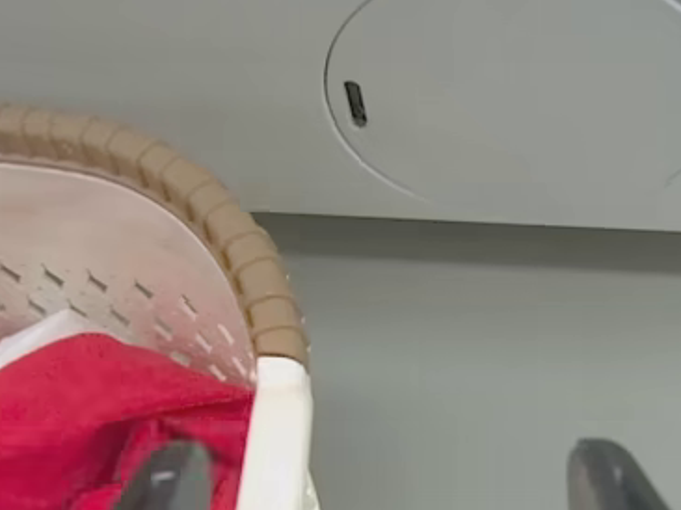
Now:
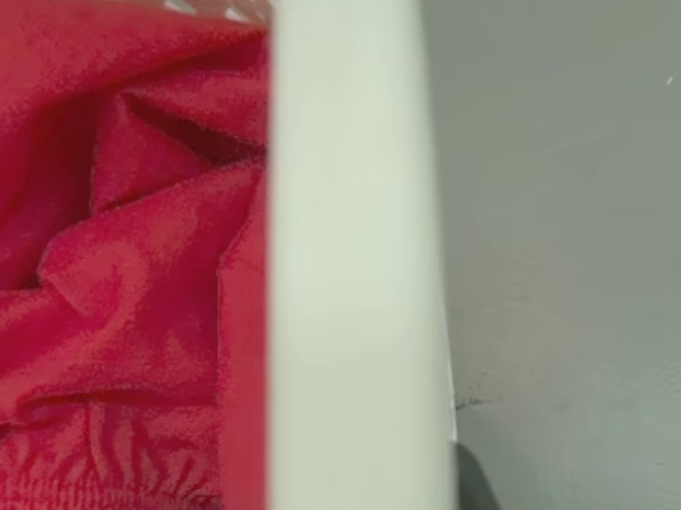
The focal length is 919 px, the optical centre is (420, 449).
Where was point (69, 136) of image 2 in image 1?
moved
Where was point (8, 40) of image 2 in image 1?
moved
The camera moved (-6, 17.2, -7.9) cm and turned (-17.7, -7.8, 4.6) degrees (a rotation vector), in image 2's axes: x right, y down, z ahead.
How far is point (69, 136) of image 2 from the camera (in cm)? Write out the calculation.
Same point in image 1: it moved, so can't triangulate
Estimated depth ≈ 15.5 cm
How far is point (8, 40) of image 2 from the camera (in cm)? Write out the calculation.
Same point in image 1: it moved, so can't triangulate
Estimated depth ≈ 14.5 cm
